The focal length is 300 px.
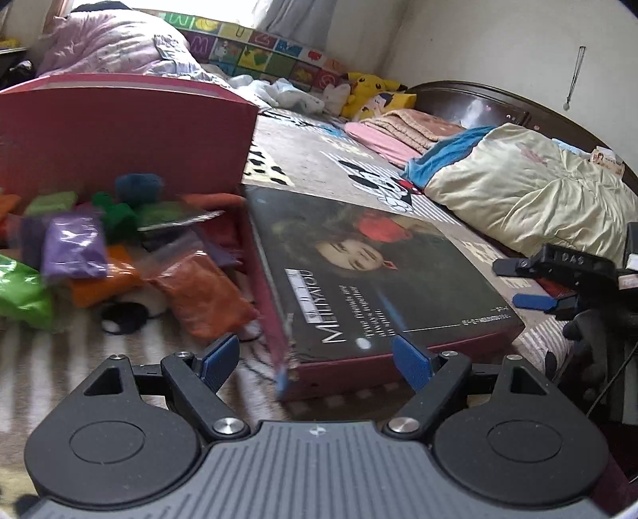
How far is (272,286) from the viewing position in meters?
0.170

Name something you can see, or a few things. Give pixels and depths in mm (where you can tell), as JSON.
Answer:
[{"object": "purple duvet", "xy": [112, 44]}, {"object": "cream quilt", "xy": [530, 188], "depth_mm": 541}, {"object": "pink open box", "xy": [124, 132], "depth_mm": 184}, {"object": "large dark book", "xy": [371, 272], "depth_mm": 225}]

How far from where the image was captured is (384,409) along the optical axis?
16.2 centimetres

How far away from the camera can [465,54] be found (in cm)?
119.6

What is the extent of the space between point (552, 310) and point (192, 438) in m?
0.347

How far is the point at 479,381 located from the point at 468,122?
1.453 m

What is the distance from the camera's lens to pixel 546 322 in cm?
36.0

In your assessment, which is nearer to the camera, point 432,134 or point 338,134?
point 432,134

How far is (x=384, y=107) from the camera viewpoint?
1.380 meters

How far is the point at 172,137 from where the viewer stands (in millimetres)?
209

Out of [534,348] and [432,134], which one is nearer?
[534,348]

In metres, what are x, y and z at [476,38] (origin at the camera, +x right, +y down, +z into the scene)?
(0.885, -1.259, 1.110)

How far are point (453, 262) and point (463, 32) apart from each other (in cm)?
173.9

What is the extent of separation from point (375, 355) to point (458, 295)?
137 mm

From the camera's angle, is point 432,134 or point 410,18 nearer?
point 432,134

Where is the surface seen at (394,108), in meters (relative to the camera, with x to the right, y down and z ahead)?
(0.398, -0.799, 1.330)

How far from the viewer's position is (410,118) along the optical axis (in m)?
1.020

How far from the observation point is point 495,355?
9.64 inches
